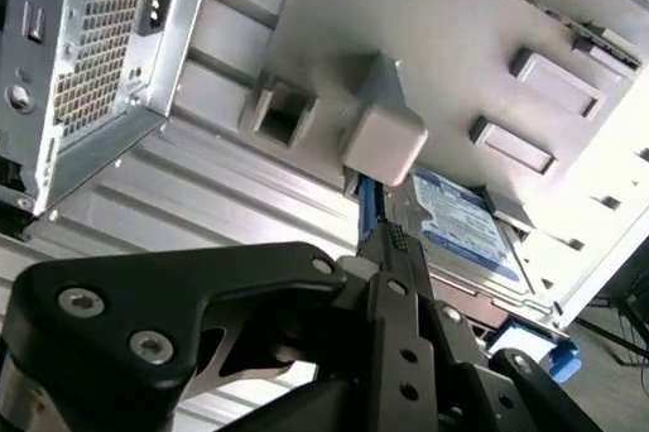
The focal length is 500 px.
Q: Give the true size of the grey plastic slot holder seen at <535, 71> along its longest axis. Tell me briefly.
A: My estimate is 0.062 m.
